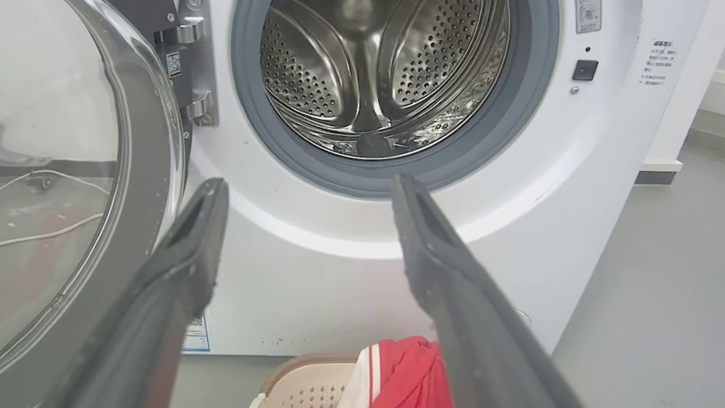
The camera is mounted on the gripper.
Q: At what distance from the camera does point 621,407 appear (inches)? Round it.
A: Estimated at 27 inches.
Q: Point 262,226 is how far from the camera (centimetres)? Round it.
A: Depth: 52 centimetres.
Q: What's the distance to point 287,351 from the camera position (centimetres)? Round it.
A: The camera is 65 centimetres from point 287,351.
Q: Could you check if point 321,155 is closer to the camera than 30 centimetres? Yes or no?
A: No
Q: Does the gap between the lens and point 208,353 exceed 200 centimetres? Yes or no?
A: No
